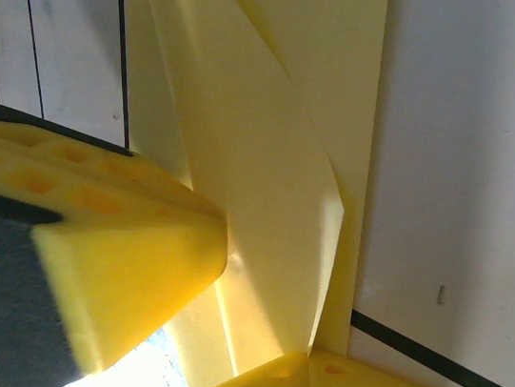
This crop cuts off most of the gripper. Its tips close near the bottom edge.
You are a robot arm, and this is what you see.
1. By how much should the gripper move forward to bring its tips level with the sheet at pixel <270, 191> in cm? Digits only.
1.8
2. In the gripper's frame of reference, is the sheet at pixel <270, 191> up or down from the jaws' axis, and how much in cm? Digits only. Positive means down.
-4.1
